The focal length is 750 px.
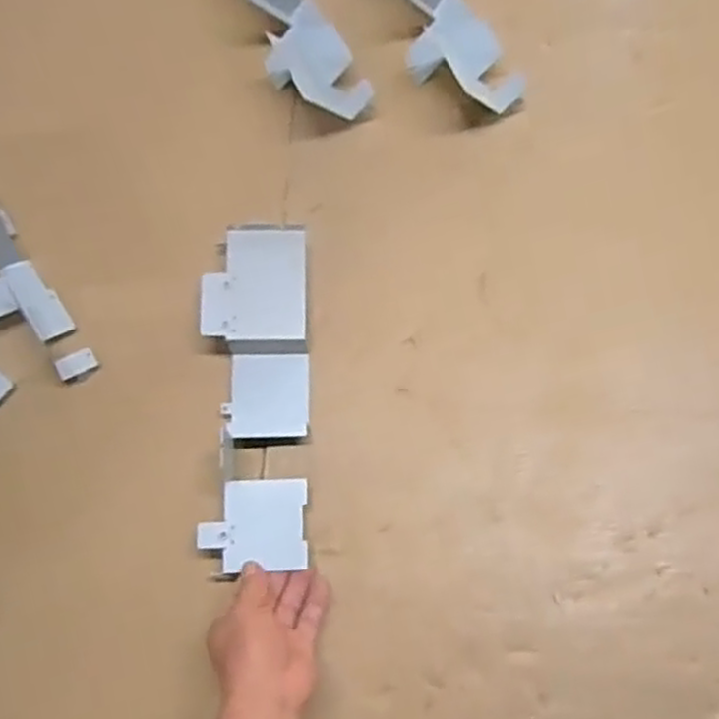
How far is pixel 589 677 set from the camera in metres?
0.607

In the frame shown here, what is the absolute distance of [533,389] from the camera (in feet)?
2.293

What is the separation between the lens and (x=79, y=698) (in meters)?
0.650

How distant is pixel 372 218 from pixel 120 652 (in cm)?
46.7

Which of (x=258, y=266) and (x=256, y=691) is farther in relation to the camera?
(x=258, y=266)

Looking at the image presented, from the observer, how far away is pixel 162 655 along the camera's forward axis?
66.4cm

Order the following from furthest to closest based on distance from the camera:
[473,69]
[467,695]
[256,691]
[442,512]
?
1. [473,69]
2. [442,512]
3. [467,695]
4. [256,691]

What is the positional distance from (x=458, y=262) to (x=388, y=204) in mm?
90

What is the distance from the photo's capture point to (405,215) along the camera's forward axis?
0.759 metres

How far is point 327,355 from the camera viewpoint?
0.720 meters

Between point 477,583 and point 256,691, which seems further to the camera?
point 477,583

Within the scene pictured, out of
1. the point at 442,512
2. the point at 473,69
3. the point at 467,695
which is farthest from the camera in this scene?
the point at 473,69

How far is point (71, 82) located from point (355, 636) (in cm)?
66.9

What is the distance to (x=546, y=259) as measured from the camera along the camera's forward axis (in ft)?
2.439

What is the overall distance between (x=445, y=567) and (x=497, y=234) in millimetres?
332

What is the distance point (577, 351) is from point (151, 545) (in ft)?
1.444

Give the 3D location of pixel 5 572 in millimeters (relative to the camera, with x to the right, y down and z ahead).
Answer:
(-315, 193, 686)

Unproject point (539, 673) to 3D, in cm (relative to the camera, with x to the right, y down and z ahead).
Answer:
(15.7, 27.5, 61.4)

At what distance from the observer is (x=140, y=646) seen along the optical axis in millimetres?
666

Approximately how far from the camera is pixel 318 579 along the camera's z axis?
652 millimetres

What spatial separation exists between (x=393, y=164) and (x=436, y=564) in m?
0.396

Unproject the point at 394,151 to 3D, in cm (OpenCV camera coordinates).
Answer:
(3.8, -20.4, 77.8)

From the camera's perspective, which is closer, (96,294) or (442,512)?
(442,512)
